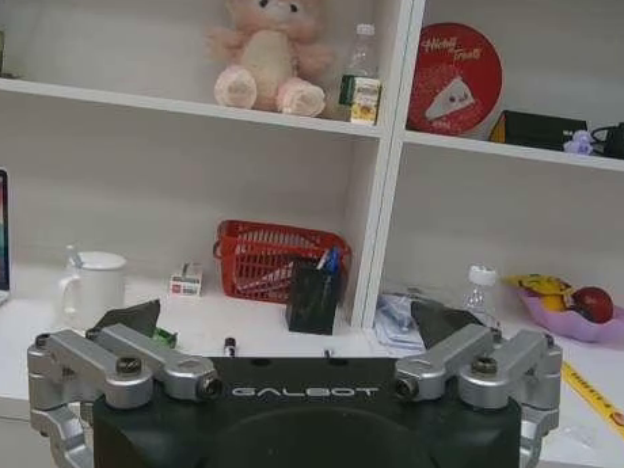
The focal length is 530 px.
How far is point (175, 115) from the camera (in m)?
1.11
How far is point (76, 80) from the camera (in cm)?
110.2
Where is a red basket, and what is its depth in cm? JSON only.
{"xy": [257, 252], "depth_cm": 95.9}
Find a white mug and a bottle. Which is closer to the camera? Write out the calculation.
White mug: pixel (94, 288), depth ≈ 76.4 cm
Bottle: pixel (358, 91), depth ≈ 91.6 cm
Comparison: 76.4 < 91.6
Closer to the camera: white mug
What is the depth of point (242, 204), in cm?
113.7
